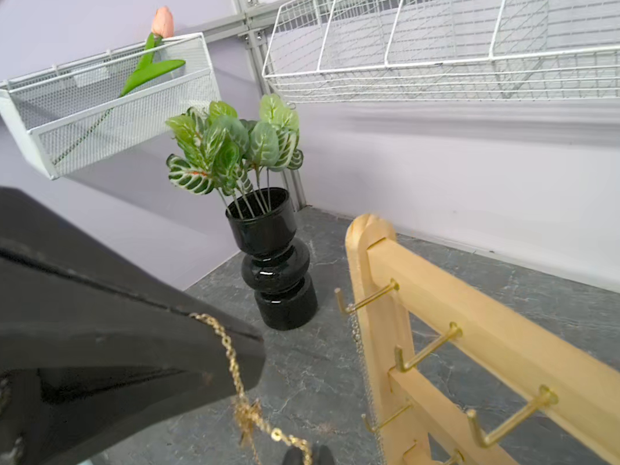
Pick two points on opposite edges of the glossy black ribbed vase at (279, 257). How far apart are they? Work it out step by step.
Physical span ≈ 9.8 cm
Opposite edges: (242, 267), (308, 250)
Apparent span = √((308 − 242)² + (267 − 250)²) = 68 px
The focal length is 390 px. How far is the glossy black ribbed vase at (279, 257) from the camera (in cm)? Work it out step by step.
Distance = focal length × physical span ÷ apparent span = 390 × 9.8 ÷ 68 = 56.2 cm
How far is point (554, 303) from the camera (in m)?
0.505
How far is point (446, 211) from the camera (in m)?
0.656
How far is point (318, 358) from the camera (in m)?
0.525
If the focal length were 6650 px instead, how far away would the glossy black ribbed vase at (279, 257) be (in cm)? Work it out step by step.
Distance = focal length × physical span ÷ apparent span = 6650 × 9.8 ÷ 68 = 958.4 cm
